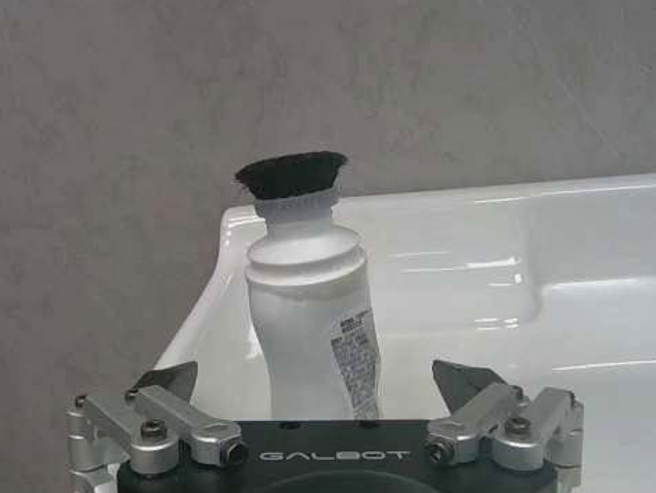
**Question:** Estimate depth: the surface at (104, 233). (in cm) No need to be exact. Spell it out.
**Answer:** Forty-three centimetres.

**Question:** distance camera the surface at (302, 10)
(in cm) No need to be exact. Spell it out.
**Answer:** Thirty-six centimetres.

**Question:** Estimate how far from the lens the tube at (307, 310) is. (in cm) No need to be exact. Spell it out.
**Answer:** Seventeen centimetres.

